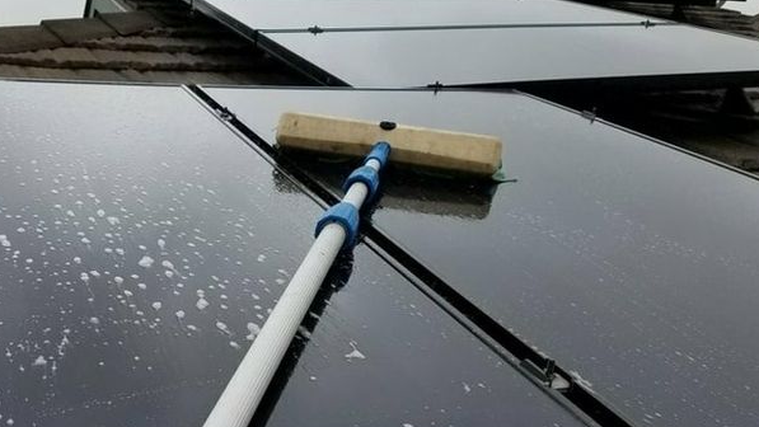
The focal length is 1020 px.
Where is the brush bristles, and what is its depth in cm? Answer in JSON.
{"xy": [397, 137], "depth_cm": 113.1}
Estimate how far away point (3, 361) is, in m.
0.834
